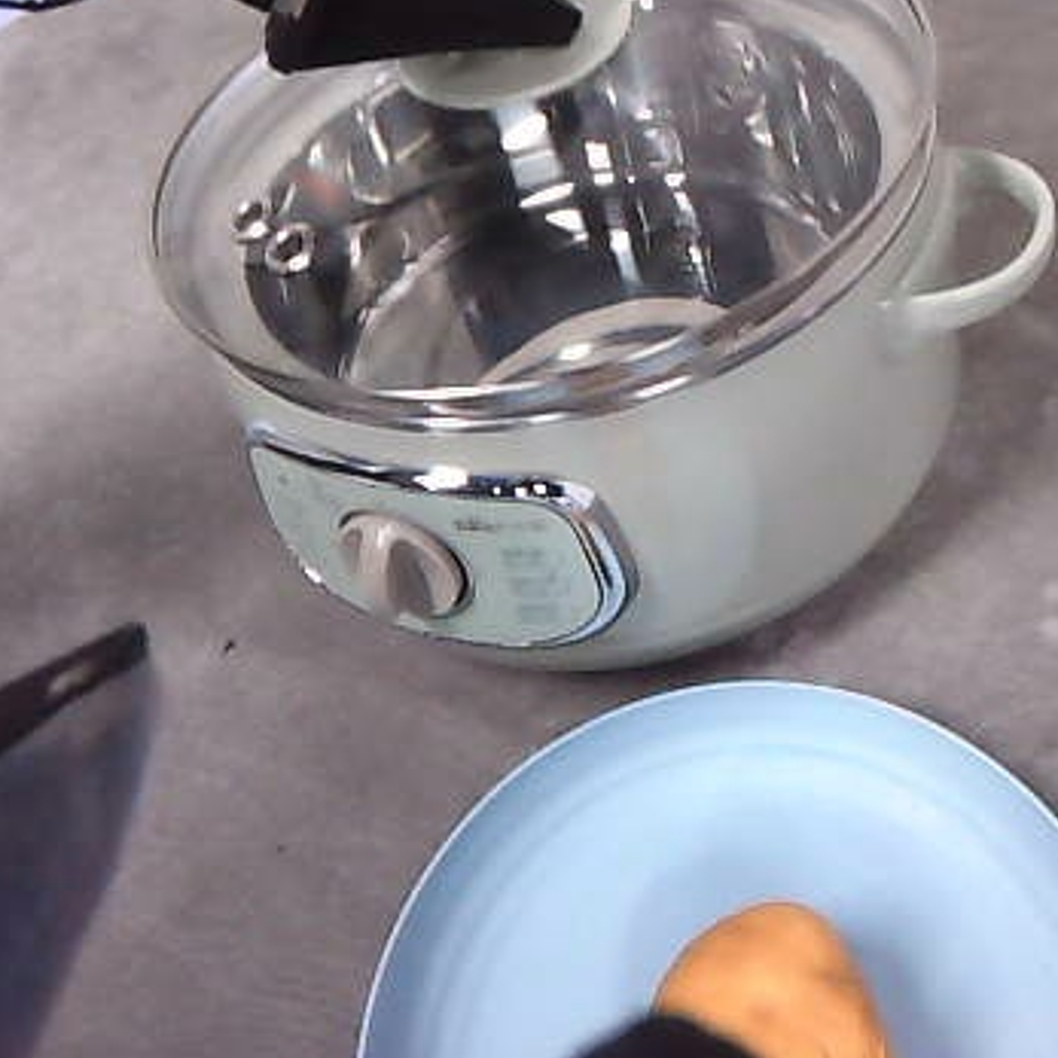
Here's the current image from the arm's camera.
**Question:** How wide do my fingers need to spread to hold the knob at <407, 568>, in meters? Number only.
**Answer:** 0.032

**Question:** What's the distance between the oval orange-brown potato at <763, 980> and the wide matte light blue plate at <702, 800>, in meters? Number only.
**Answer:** 0.091

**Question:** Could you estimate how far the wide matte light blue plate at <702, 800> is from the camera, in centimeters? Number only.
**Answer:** 40.9

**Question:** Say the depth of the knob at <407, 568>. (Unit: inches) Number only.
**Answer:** 15.1

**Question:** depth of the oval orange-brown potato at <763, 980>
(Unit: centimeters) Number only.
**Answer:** 31.9

